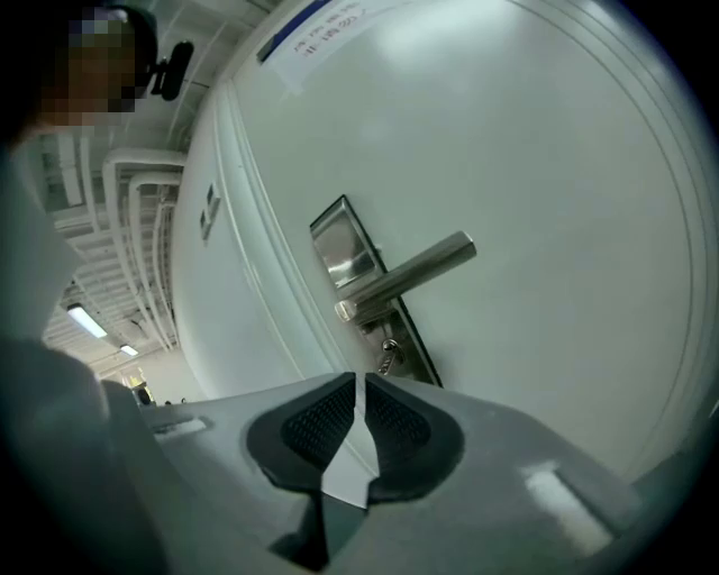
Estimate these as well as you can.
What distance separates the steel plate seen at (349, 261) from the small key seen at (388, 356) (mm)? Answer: Around 128 millimeters.
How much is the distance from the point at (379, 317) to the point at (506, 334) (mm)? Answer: Around 140 millimeters.
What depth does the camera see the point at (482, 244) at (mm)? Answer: Around 136 millimeters.
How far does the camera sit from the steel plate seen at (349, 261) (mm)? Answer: Around 200 millimeters.
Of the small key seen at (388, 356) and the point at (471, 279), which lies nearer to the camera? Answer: The point at (471, 279).
